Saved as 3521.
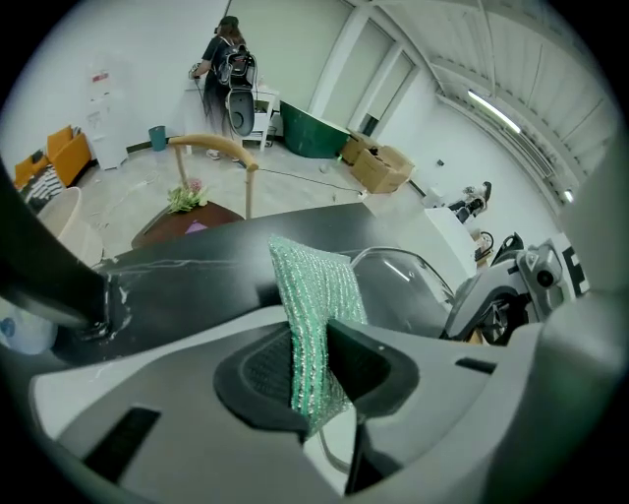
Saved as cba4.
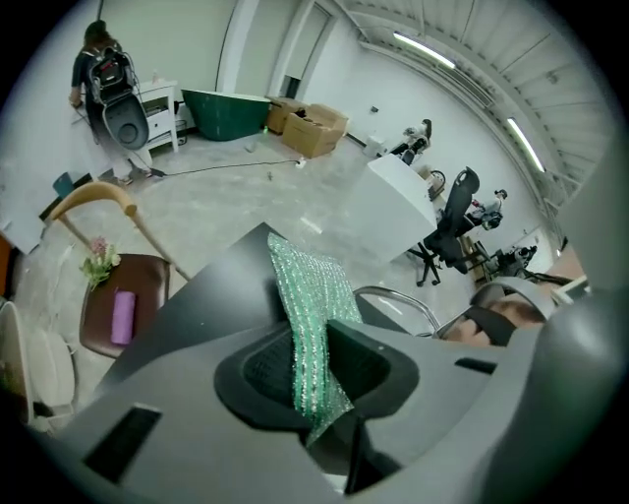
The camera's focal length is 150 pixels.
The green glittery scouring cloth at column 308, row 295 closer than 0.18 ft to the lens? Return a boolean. False
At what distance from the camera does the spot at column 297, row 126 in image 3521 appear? About 5 ft
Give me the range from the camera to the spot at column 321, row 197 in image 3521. About 5 ft
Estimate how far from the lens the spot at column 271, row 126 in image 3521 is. About 6 ft
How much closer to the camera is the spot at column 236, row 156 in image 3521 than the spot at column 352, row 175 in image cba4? 6 ft
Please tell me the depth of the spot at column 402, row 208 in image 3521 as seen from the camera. About 8 ft
